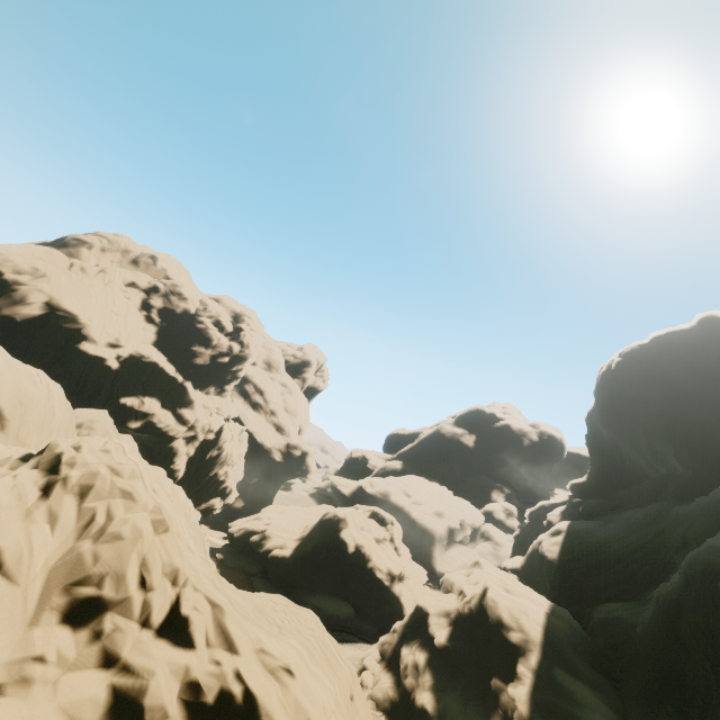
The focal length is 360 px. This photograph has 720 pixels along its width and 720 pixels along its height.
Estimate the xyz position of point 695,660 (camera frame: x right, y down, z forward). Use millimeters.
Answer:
(21440, 19214, 22984)

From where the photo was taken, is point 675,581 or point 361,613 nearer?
point 675,581

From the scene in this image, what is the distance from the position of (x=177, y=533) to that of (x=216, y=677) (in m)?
5.14

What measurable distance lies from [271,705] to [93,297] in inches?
2076

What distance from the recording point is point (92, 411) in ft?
128

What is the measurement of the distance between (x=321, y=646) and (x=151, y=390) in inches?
1877

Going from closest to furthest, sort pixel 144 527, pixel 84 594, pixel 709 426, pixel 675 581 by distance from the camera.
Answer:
pixel 84 594 → pixel 144 527 → pixel 675 581 → pixel 709 426

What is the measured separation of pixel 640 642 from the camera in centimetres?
2653

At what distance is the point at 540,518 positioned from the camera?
57344mm

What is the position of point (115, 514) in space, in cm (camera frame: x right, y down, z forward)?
(-925, 585, 1361)

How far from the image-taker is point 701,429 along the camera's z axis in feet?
126

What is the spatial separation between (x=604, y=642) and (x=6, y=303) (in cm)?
6645

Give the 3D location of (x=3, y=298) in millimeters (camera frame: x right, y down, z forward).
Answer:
(-39037, -6722, 39469)

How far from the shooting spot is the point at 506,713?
2423cm

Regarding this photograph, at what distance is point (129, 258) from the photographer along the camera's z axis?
5909cm

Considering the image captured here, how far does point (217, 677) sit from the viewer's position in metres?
11.2

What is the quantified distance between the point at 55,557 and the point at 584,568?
45.2 m

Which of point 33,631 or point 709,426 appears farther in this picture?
point 709,426

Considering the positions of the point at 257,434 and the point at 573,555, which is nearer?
the point at 573,555

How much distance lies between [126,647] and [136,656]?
0.46 m

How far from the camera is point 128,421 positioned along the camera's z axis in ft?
159

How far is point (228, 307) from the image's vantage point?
68.9m

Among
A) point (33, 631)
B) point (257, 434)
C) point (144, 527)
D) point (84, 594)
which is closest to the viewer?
point (33, 631)
